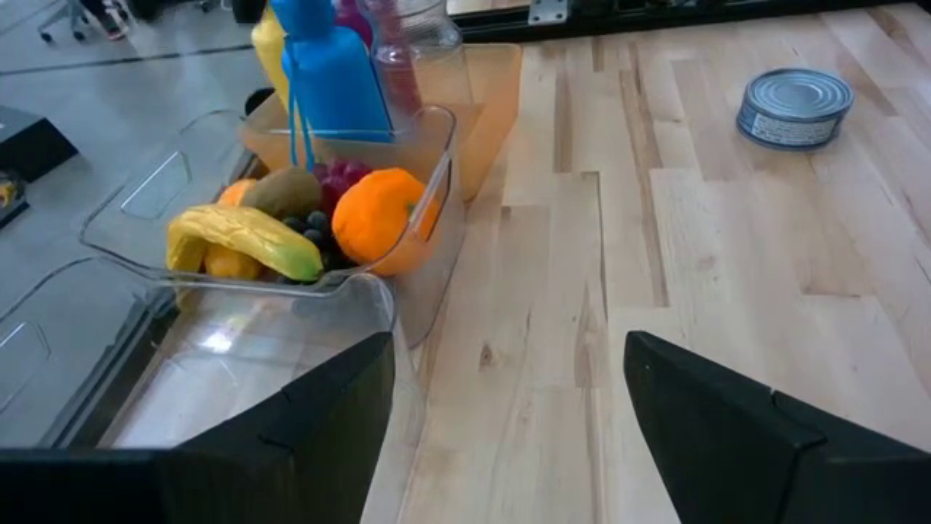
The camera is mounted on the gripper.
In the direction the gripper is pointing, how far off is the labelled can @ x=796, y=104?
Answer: 33.1 cm
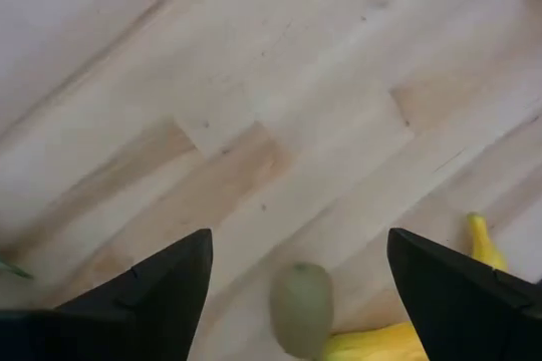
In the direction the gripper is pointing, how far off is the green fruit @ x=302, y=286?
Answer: 8.9 cm
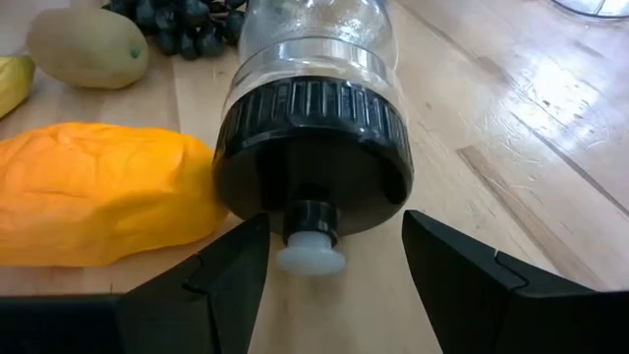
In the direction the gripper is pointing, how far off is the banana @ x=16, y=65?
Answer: 11.3 cm
